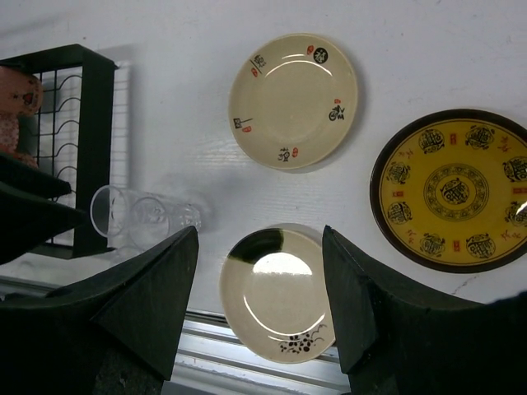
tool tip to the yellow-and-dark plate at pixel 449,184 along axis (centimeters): 13
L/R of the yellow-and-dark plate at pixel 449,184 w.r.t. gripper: right
